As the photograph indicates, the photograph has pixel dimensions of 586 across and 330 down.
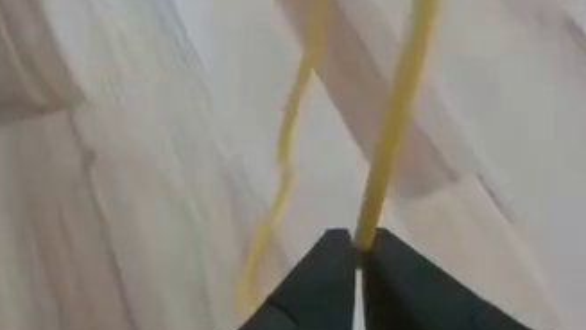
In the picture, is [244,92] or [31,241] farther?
[244,92]

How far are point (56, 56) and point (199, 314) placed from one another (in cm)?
12.3

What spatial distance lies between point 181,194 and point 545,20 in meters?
0.189

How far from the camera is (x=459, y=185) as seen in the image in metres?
0.225

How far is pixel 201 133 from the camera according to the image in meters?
0.226

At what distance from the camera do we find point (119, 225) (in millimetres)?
205

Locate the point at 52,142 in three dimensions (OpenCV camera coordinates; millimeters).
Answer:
(-89, -8, 218)

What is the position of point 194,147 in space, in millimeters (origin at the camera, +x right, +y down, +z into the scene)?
(-37, -7, 223)

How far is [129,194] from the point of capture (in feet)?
0.691

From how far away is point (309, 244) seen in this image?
20.7cm

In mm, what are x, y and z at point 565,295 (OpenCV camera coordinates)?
(97, 46, 206)

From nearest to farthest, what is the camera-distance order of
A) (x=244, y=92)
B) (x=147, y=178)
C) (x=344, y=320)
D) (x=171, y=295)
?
(x=344, y=320), (x=171, y=295), (x=147, y=178), (x=244, y=92)

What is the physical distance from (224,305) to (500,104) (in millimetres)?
141

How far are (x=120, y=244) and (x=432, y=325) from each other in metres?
0.152

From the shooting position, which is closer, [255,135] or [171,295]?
[171,295]

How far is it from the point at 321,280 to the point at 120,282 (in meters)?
0.130

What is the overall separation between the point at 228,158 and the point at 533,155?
122 mm

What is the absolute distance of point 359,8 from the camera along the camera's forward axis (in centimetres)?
26.6

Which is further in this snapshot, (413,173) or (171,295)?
(413,173)

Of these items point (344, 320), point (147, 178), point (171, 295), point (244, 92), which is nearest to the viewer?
point (344, 320)

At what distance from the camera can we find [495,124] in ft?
0.788

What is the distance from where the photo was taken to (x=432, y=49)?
0.258m

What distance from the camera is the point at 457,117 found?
240 millimetres
